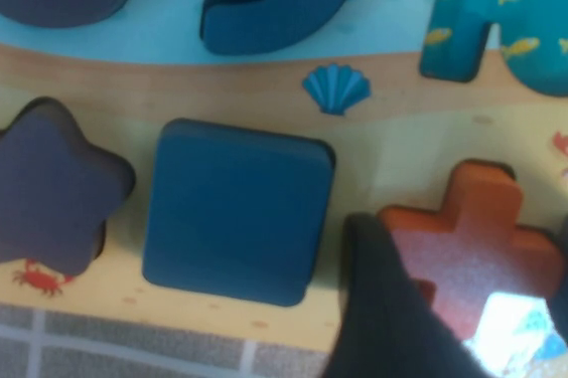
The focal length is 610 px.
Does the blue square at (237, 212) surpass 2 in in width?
no

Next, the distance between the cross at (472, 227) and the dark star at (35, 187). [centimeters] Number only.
8.2

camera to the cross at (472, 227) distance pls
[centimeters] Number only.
11.5

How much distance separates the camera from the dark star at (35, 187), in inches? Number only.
4.5

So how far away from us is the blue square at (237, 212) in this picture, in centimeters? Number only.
11.4

